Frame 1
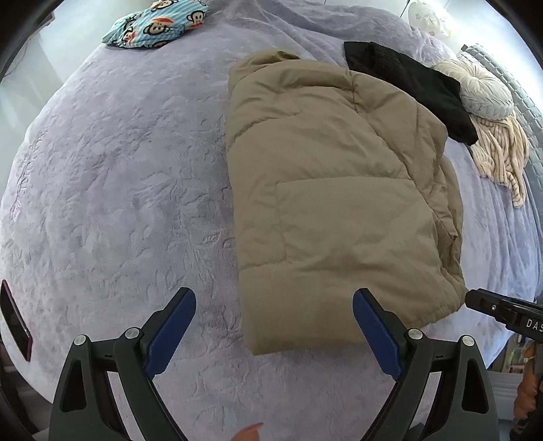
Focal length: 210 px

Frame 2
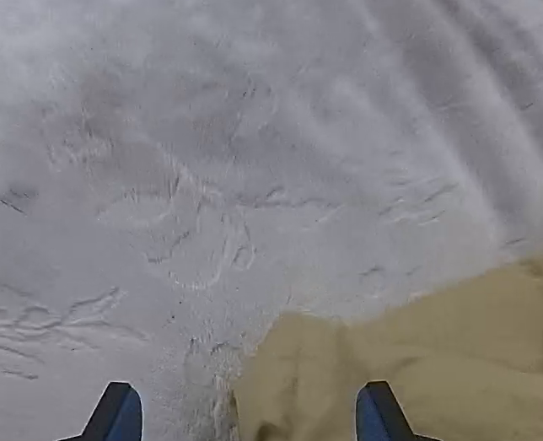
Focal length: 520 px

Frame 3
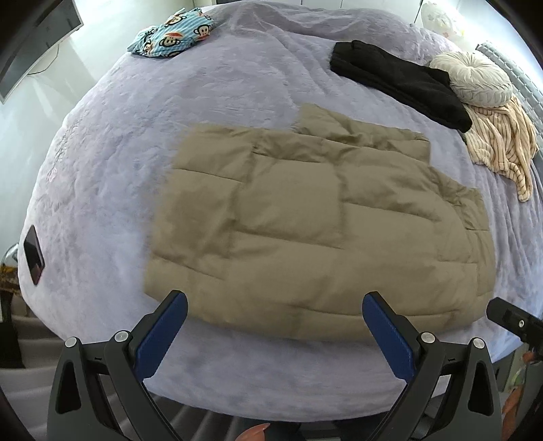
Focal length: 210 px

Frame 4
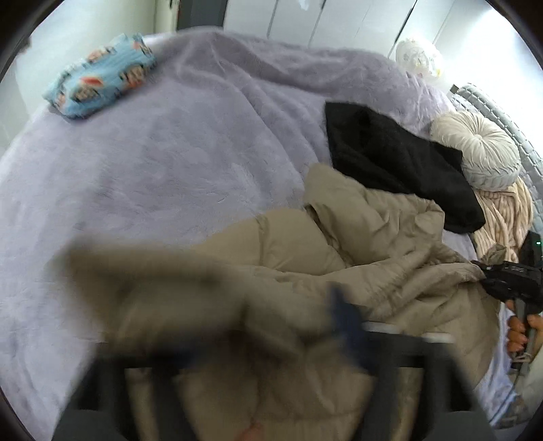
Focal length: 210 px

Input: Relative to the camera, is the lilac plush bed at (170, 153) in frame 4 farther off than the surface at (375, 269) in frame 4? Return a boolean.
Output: true
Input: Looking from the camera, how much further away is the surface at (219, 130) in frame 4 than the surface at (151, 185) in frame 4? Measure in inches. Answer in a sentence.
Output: The surface at (219, 130) in frame 4 is more remote from the camera than the surface at (151, 185) in frame 4 by 2.9 inches.
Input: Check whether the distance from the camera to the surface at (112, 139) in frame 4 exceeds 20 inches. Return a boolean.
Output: false
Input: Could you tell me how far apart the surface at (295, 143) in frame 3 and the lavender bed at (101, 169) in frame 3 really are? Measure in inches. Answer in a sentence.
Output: A string stretched from the surface at (295, 143) in frame 3 to the lavender bed at (101, 169) in frame 3 would measure 15.9 inches.
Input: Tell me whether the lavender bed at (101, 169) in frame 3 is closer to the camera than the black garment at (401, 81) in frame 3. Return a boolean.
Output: true
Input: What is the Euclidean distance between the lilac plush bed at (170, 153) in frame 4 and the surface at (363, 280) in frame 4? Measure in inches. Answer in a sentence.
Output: The distance separating the lilac plush bed at (170, 153) in frame 4 and the surface at (363, 280) in frame 4 is roughly 11.3 inches.
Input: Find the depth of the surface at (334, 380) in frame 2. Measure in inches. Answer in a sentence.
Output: The camera's distance to the surface at (334, 380) in frame 2 comes out to 5.9 inches.
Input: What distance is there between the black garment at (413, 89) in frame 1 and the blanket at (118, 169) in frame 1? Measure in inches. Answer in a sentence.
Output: The distance separating the black garment at (413, 89) in frame 1 and the blanket at (118, 169) in frame 1 is roughly 29.0 inches.
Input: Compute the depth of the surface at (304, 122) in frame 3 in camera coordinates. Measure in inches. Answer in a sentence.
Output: From the lens, the surface at (304, 122) in frame 3 is about 13.6 inches away.
